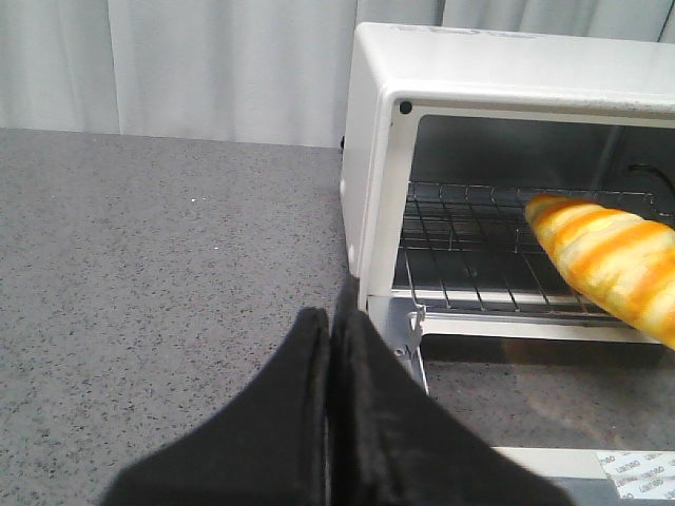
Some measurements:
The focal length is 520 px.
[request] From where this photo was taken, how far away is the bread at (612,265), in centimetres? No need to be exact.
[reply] 33 cm
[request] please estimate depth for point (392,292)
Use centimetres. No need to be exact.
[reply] 39 cm
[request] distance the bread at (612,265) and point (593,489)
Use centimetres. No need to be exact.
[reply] 13 cm
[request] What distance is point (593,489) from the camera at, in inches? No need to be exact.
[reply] 11 in
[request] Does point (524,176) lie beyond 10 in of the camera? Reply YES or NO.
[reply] YES
